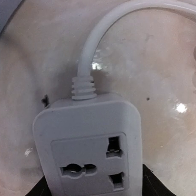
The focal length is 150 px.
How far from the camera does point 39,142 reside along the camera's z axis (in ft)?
0.207

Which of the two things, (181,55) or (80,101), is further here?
(181,55)

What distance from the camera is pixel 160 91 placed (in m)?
0.094

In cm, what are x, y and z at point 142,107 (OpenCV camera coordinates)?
(2.9, 0.6, 9.5)

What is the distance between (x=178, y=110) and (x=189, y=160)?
48 millimetres

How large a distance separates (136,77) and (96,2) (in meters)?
0.057

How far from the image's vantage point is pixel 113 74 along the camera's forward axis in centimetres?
9.1

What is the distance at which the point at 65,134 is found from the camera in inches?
2.48

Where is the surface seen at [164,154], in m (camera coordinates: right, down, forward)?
(0.050, 0.042, 0.100)

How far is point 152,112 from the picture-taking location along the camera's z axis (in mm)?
95

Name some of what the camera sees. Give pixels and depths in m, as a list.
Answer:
- white power strip (87, 148): 0.064 m

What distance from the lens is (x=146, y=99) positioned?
9.4 cm

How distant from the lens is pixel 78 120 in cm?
6.3

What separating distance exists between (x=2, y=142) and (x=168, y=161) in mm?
126

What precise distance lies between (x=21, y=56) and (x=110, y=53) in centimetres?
5.7

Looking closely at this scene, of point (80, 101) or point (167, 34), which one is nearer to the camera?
point (80, 101)

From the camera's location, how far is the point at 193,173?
0.105 metres
